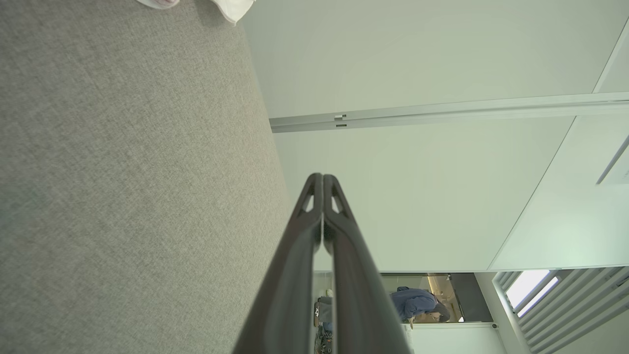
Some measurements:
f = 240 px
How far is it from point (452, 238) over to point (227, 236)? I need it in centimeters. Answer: 112.4 centimeters
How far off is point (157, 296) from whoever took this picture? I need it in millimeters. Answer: 158 millimeters
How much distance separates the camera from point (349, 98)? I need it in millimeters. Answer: 686 millimeters
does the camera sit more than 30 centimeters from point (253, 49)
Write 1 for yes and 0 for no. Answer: 1
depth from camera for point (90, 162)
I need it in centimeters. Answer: 11.9 centimeters
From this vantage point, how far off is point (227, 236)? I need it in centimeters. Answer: 24.2 centimeters
